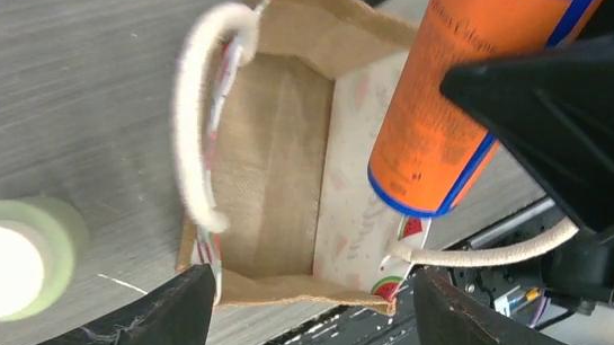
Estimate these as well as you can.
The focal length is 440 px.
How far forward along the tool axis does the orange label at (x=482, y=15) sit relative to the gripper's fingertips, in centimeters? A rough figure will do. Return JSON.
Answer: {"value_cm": 7}
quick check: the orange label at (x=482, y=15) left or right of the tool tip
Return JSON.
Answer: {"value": "right"}
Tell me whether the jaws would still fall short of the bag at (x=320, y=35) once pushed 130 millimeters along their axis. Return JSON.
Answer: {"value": true}
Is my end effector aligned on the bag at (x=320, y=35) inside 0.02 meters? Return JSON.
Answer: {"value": false}
